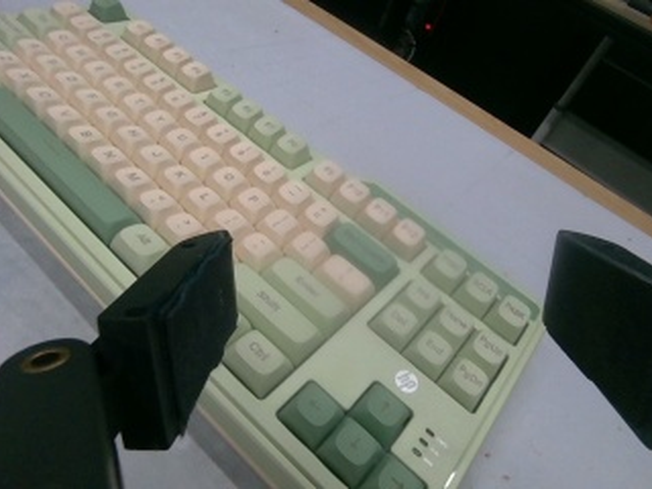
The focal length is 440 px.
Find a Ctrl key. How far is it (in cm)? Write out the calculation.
Pixel: (255, 361)
Endpoints: (236, 342), (278, 384)
Apparent size = sqrt((278 - 236)^2 + (384 - 342)^2) = 59 px
Real size ≈ 2.2 cm
Depth = focal length * real size / apparent size = 440 * 2.2 / 59 = 16.4 cm
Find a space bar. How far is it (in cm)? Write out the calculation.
Pixel: (82, 190)
Endpoints: (38, 174), (65, 146)
Apparent size = sqrt((65 - 38)^2 + (174 - 146)^2) = 39 px
Real size ≈ 1.7 cm
Depth = focal length * real size / apparent size = 440 * 1.7 / 39 = 19.2 cm
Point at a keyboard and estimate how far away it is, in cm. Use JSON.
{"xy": [135, 157], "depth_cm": 22.1}
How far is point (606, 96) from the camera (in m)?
1.45
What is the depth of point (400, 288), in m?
0.21
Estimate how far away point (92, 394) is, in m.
0.06
